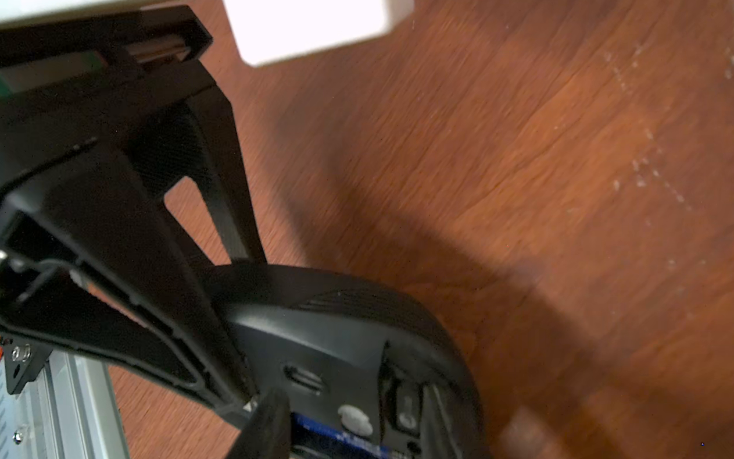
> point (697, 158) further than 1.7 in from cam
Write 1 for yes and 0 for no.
1
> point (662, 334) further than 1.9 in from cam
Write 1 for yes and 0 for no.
1
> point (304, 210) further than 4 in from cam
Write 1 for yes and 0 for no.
1
